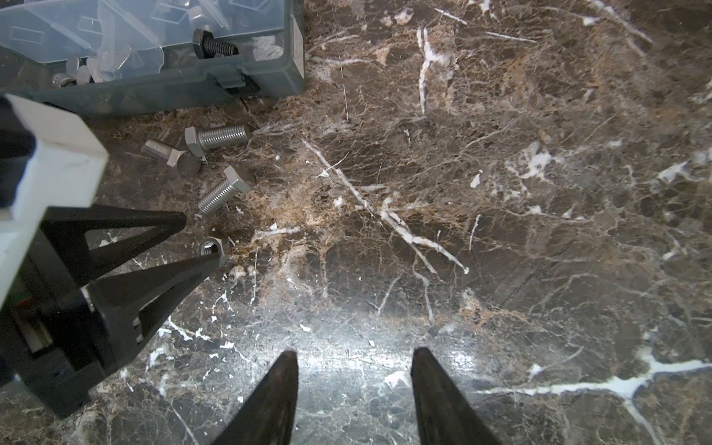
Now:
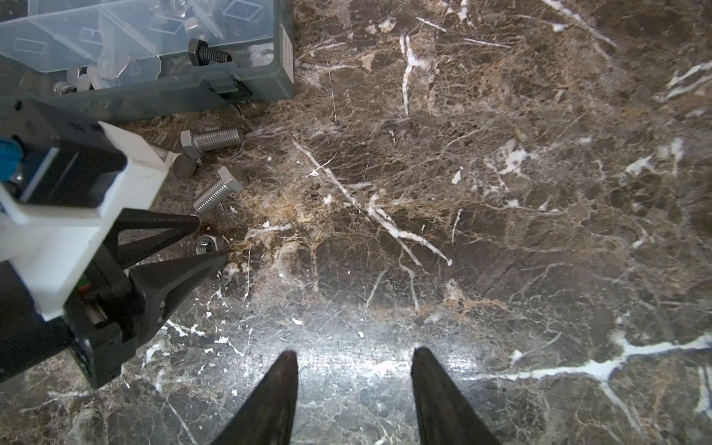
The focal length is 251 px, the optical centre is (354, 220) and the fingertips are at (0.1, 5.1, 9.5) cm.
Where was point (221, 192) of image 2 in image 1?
[226, 193]
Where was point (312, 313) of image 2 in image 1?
[320, 319]
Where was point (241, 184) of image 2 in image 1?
[247, 184]
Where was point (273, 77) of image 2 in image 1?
[283, 72]
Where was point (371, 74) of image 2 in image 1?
[386, 69]
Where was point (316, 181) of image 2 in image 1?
[326, 182]
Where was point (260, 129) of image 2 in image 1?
[268, 127]
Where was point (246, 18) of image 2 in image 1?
[254, 8]
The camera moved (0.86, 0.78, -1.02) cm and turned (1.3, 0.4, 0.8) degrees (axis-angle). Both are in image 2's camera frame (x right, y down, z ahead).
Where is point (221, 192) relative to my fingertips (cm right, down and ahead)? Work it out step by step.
Same point in image 1: (226, 193)
Lens distortion: small
Without the rotation = (226, 193) rotated by (-1.3, -0.4, -0.8) degrees = (224, 200)
Disparity in y = 200 - 192 = 8 px, too small to triangulate
Estimated depth ≈ 22.5 cm
Right of the camera ≈ -12.0 cm
Down from the camera ≈ -2.3 cm
From the fingertips = (right, down, depth) - fingertips = (-12.0, -2.3, 22.5) - (0.1, 5.1, 9.5) = (-12.1, -7.4, 13.0) cm
Would the fingertips close on that exact spot? no
